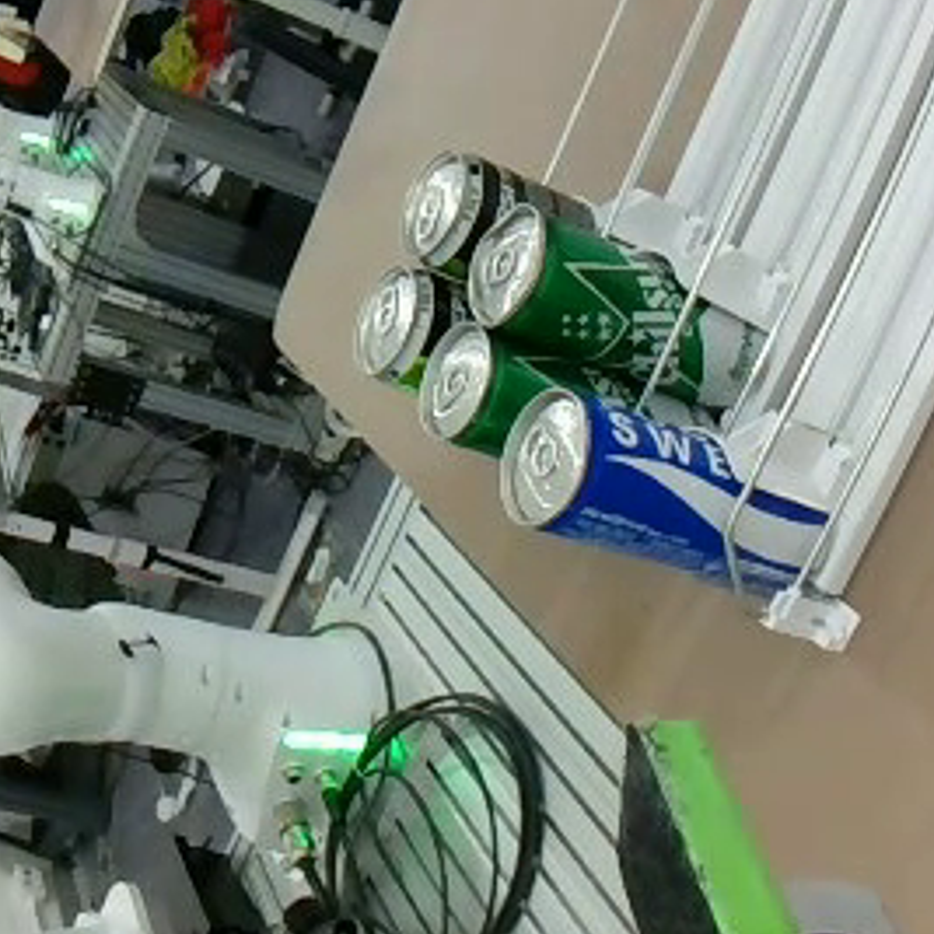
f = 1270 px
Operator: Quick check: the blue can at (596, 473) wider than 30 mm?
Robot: Yes
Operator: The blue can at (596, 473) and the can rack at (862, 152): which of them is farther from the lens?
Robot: The can rack
